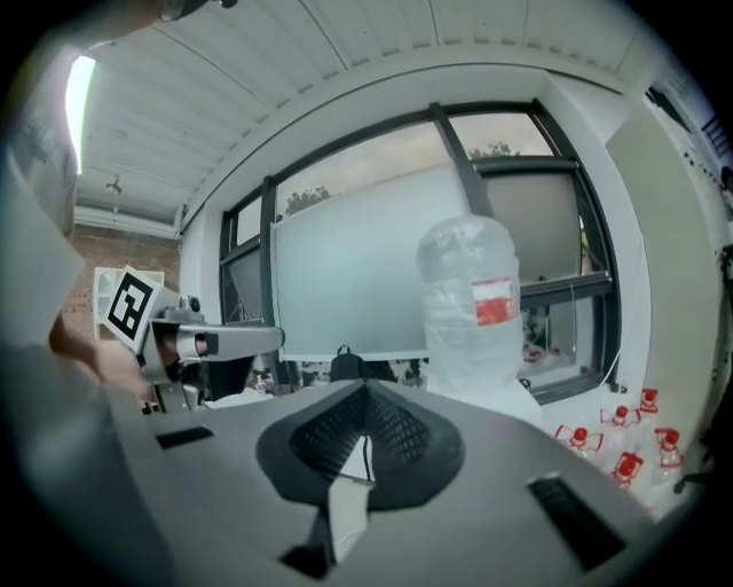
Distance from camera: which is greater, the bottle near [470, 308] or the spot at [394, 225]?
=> the spot at [394, 225]
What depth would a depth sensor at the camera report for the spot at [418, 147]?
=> 102.8 cm
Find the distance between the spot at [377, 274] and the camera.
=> 113.2 cm
